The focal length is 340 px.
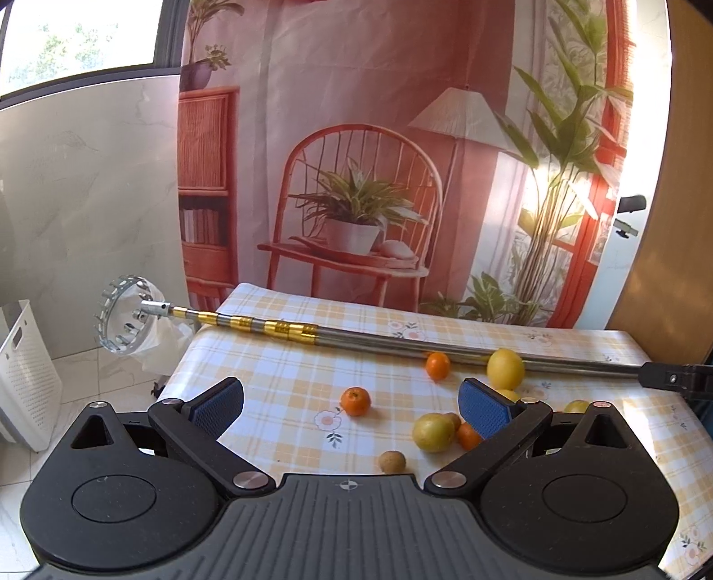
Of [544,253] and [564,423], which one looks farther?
[544,253]

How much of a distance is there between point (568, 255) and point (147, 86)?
138.0 centimetres

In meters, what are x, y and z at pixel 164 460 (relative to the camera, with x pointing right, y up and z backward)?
(-0.042, -0.037, -0.058)

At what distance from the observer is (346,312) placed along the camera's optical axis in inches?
23.30

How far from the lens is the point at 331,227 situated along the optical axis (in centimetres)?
85.9

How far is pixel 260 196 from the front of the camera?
2.746ft

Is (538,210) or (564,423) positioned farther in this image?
(538,210)

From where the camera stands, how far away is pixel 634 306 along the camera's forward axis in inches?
25.01

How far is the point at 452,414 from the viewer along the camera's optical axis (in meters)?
0.37

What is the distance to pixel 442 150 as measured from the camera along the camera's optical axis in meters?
0.73

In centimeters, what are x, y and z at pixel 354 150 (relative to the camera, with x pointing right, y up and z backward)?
(-0.4, 33.3, -75.9)

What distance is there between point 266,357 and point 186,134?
0.70 m

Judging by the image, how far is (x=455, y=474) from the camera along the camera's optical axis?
61 mm

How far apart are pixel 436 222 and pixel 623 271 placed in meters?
0.80

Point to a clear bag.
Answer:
[127, 314]

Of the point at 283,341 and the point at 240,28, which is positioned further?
the point at 240,28

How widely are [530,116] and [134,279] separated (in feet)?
3.04

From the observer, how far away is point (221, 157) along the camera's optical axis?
0.79m
